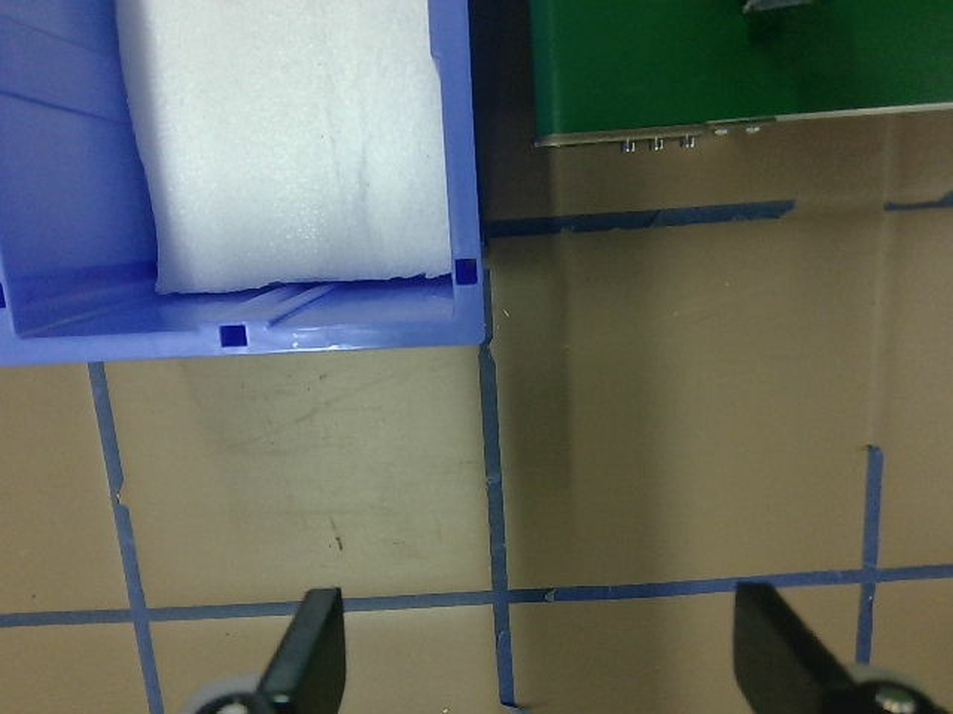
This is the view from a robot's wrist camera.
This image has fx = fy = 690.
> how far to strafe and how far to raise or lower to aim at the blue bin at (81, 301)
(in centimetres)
Left by 20.1 centimeters, up by 6.6 centimeters
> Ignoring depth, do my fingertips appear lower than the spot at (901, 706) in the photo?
No
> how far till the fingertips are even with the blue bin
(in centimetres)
16.9 centimeters
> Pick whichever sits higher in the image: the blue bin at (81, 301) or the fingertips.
The blue bin at (81, 301)
